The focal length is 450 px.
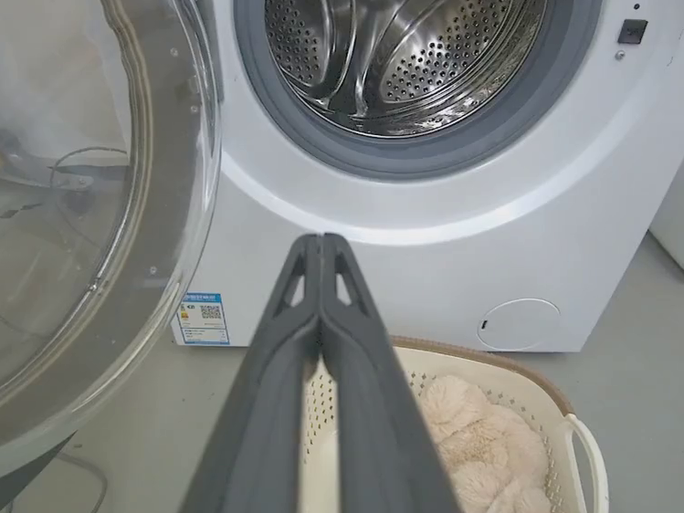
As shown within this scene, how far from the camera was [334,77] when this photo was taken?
2.601 ft

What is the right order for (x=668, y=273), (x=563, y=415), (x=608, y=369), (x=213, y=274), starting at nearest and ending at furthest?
1. (x=563, y=415)
2. (x=213, y=274)
3. (x=608, y=369)
4. (x=668, y=273)

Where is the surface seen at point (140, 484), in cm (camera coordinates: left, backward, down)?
(24.9, -55.7, 28.0)

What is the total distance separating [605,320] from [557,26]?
0.55m

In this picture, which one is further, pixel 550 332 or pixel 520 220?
pixel 550 332

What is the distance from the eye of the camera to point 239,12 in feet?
1.30

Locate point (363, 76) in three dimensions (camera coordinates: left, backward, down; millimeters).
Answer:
(-36, -778, -323)

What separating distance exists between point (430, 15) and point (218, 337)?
0.59m

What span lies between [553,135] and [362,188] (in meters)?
0.21

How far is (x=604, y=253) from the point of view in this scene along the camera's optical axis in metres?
0.56

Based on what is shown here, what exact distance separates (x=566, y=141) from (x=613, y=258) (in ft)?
0.59

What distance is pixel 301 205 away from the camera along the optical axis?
528 mm

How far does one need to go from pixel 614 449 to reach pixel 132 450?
627mm

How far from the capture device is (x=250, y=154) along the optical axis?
0.49m

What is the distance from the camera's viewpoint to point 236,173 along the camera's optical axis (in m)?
0.49

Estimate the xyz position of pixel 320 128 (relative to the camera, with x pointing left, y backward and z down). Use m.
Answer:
(0.024, -0.477, -0.139)

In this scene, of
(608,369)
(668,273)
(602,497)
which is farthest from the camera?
(668,273)

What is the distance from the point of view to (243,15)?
399 mm

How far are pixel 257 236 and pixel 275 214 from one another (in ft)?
0.14

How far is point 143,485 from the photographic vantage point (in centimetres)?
55.6

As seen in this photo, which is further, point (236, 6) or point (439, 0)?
point (439, 0)

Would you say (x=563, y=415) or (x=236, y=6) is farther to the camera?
(x=563, y=415)

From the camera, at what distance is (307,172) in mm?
503
